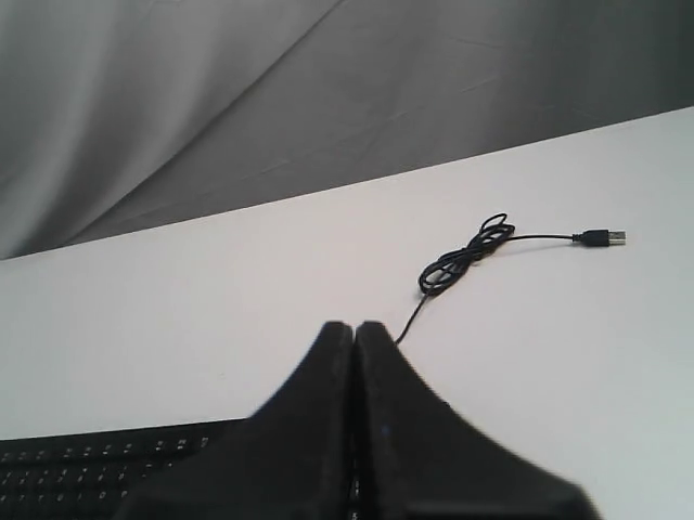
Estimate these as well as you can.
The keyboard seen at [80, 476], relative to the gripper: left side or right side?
left
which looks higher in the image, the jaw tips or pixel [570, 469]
the jaw tips
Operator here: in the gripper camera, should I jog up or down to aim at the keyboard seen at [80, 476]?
down
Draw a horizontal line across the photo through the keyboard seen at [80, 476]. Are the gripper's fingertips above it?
yes
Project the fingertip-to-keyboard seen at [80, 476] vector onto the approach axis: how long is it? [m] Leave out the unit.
0.21
